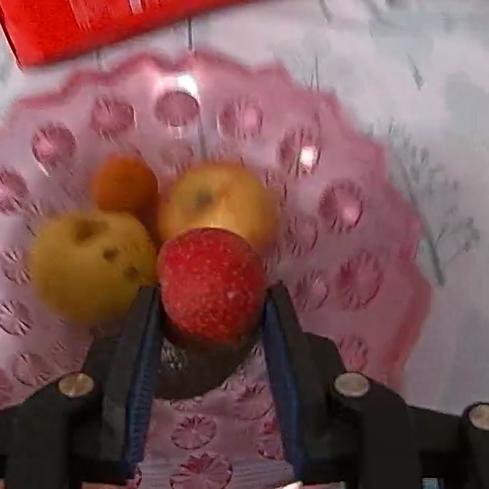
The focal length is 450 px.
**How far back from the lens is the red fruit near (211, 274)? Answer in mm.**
Approx. 109 millimeters.

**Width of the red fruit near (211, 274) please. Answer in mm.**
Approx. 26 millimeters.

